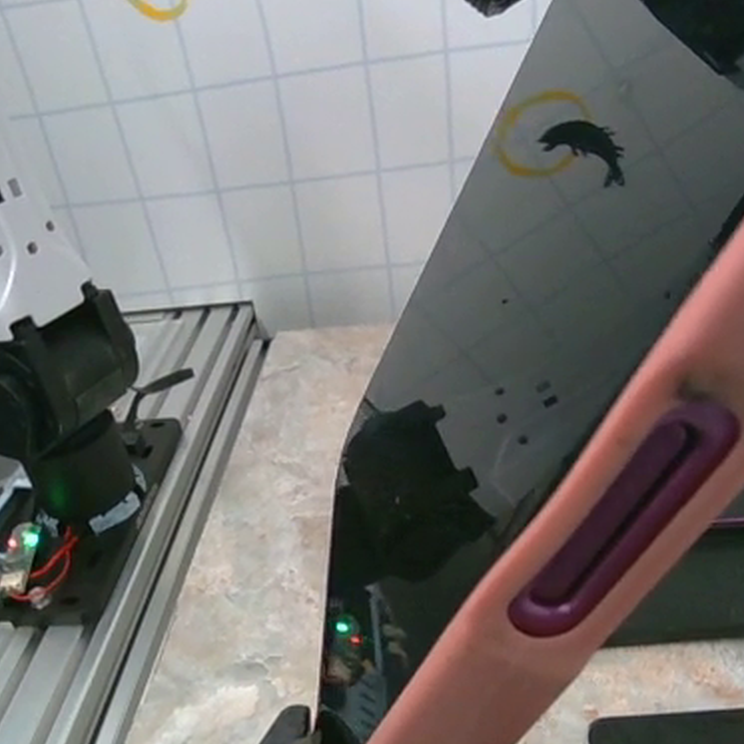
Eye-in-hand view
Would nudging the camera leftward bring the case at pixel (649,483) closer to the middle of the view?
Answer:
No.
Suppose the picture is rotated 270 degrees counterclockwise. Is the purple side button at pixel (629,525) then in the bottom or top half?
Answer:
Bottom.
